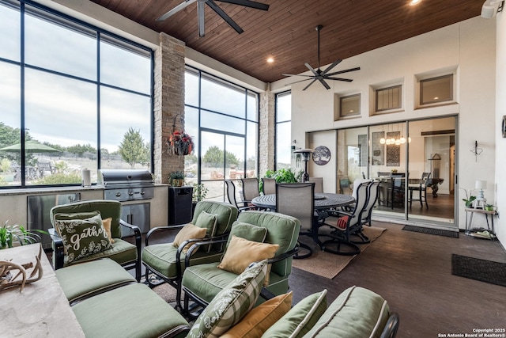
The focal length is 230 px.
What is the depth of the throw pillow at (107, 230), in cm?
248.6
